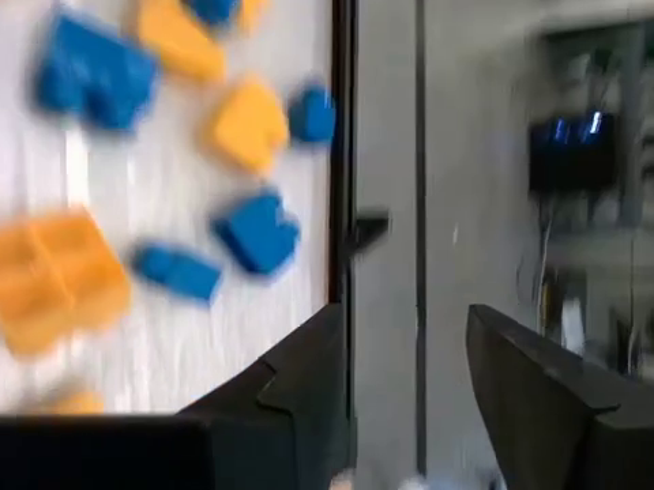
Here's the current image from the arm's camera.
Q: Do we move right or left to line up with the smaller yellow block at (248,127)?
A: left
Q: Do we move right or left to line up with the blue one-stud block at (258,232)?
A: left
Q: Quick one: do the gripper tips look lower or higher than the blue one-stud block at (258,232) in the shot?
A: lower
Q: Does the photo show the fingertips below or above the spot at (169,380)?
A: above
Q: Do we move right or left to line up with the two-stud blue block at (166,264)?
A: left
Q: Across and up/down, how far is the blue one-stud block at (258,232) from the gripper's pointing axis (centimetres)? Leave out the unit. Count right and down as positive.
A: (-9.7, 6.1)
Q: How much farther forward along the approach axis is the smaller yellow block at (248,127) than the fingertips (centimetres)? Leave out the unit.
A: 26.9
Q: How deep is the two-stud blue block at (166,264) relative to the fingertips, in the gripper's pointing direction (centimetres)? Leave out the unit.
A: 19.3
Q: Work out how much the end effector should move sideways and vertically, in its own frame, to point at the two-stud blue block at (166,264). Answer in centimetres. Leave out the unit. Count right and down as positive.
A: (-15.0, 6.7)
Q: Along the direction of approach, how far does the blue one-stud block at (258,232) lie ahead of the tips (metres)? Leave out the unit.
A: 0.247
